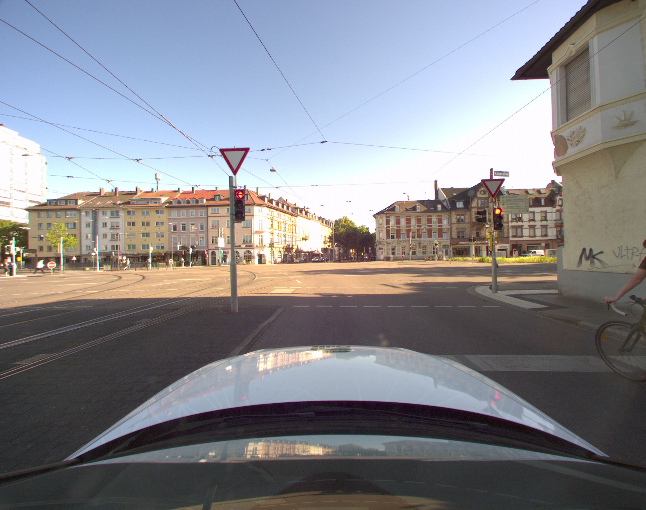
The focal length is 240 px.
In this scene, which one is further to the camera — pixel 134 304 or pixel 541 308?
pixel 134 304

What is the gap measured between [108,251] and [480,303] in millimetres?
77120

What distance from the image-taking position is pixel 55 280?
19.0 meters

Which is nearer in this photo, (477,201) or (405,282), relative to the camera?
(405,282)

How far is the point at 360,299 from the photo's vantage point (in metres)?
7.98

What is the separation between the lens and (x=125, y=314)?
6179 millimetres

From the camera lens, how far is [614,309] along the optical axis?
113 inches

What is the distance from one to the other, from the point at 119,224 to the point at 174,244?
46.4 ft

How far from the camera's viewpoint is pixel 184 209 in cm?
5839

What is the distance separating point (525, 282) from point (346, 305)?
951 centimetres

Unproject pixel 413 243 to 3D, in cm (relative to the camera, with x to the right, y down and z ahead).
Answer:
(2040, -232, 5737)

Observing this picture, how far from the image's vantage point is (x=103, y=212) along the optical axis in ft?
193

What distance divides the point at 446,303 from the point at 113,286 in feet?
53.5

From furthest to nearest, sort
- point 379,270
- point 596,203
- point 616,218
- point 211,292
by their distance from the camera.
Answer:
1. point 379,270
2. point 211,292
3. point 596,203
4. point 616,218

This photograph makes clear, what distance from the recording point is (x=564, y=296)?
294 inches

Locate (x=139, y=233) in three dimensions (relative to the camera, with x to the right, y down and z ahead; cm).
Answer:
(-4552, -486, 5842)

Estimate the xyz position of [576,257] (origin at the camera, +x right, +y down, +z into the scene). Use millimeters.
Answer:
(7385, 112, 7178)

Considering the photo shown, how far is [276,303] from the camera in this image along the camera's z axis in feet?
24.2

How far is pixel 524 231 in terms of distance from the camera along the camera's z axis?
56.9 metres

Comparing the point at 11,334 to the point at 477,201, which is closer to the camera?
the point at 11,334

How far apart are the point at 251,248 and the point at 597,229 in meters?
57.3

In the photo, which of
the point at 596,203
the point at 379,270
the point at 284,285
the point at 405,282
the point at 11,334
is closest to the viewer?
the point at 11,334

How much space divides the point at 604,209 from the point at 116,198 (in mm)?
83607
